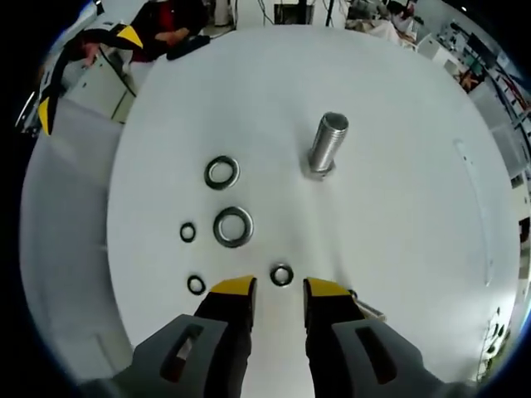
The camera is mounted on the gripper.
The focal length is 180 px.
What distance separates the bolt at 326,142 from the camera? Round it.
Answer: 0.11 m from the camera.
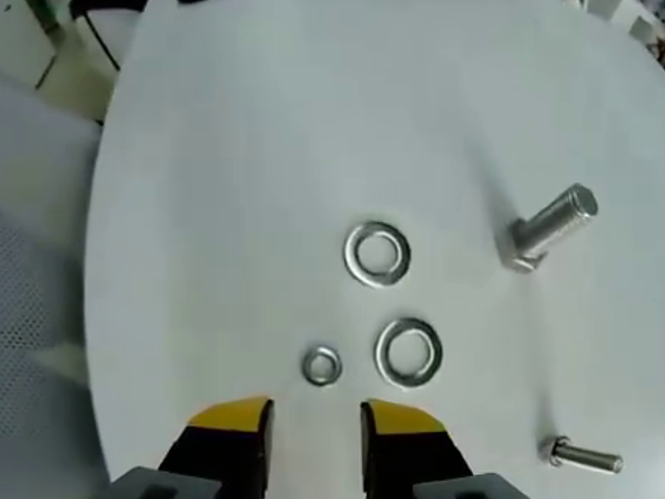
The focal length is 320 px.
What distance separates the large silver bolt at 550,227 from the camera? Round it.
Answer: 0.12 m from the camera.
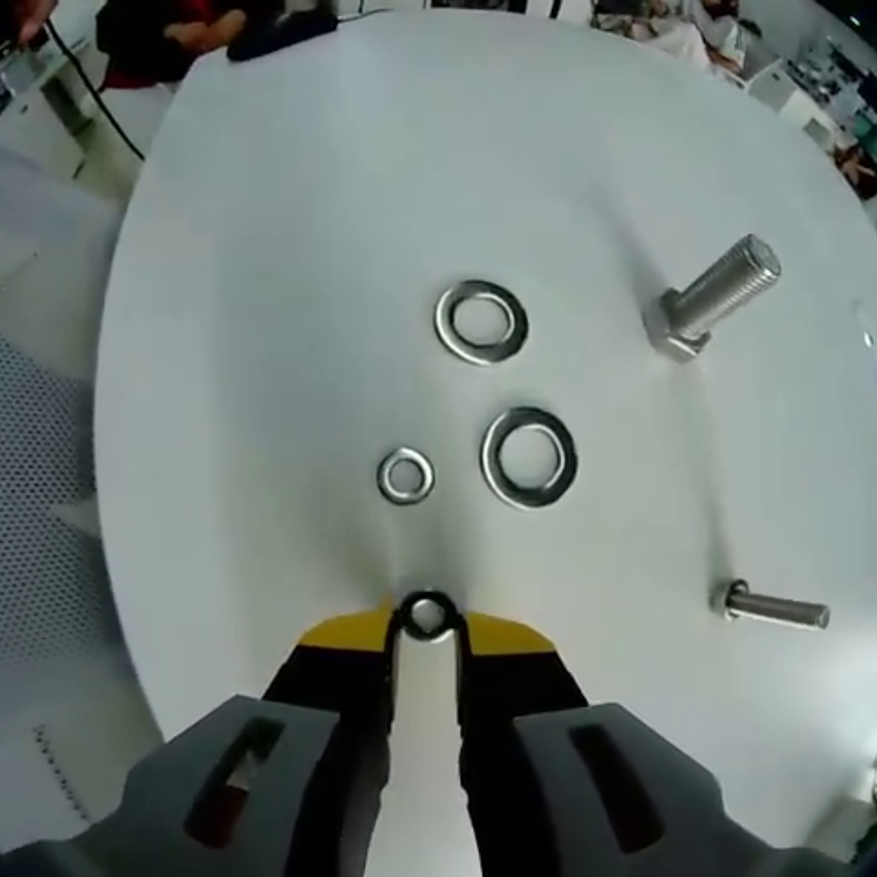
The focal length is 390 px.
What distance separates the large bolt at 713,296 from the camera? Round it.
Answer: 0.10 m from the camera.
